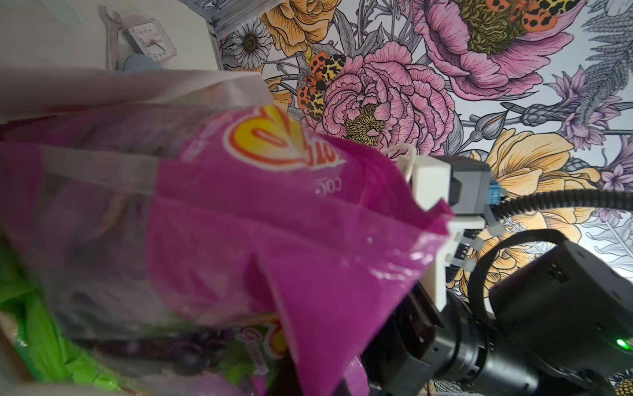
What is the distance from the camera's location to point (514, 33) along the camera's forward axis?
0.48 metres

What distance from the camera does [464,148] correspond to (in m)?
0.54

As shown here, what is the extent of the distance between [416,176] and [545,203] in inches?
3.30

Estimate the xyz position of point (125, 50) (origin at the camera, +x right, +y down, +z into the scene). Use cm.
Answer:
(-30.7, -22.1, 38.0)

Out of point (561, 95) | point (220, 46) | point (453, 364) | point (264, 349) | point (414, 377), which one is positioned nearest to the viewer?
point (264, 349)

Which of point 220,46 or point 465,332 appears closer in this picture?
point 465,332

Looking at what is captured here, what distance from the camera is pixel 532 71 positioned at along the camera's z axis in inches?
18.82

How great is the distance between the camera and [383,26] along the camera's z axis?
0.55 m

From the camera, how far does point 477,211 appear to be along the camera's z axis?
151 millimetres

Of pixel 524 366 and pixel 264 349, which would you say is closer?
pixel 264 349

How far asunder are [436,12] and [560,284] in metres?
0.56

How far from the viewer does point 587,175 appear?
481mm

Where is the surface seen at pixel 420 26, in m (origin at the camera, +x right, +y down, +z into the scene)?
(0.224, -0.347, 0.524)

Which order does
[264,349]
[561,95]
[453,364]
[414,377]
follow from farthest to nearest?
[561,95]
[453,364]
[414,377]
[264,349]

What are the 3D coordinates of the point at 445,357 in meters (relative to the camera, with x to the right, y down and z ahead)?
(0.075, 0.087, 0.150)

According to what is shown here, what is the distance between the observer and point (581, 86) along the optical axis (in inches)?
18.11

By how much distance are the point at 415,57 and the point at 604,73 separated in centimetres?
32.3

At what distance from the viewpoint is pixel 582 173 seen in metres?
0.48

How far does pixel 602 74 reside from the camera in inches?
17.63

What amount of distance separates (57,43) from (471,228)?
19.38 inches

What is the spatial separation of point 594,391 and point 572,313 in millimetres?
67

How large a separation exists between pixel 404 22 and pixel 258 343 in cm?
64.2

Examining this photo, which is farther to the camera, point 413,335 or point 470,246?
point 470,246
